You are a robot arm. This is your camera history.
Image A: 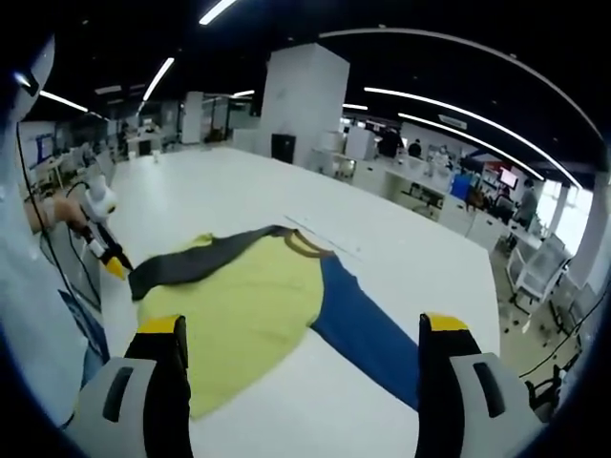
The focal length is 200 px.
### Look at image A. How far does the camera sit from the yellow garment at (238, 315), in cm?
30.0 cm

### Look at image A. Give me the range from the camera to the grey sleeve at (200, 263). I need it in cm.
37.2 cm

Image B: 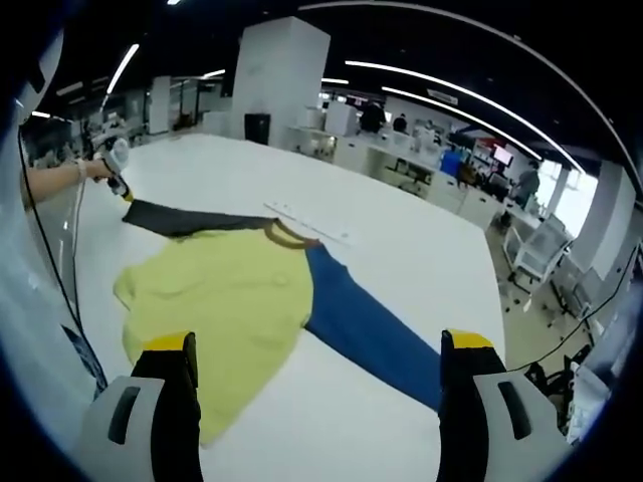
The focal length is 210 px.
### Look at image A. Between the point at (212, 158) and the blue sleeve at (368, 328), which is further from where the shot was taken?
the point at (212, 158)

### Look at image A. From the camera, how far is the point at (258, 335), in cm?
27.3 cm

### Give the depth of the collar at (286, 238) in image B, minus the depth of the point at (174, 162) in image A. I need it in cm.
-70.1 cm

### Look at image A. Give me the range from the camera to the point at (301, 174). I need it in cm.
120.7 cm

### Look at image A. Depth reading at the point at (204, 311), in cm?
29.0 cm

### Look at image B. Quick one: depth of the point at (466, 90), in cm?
297.8 cm

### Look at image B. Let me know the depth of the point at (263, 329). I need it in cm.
29.0 cm

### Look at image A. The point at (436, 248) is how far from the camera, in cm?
61.4 cm

